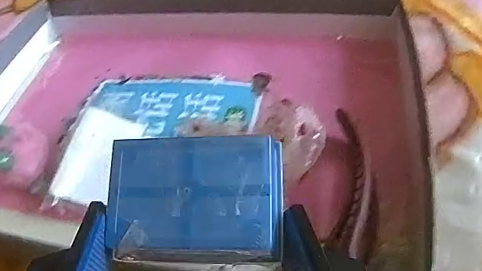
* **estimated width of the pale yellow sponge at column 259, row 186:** Pale yellow sponge not found.
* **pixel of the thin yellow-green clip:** Not in this picture.
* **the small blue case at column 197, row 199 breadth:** 40mm.
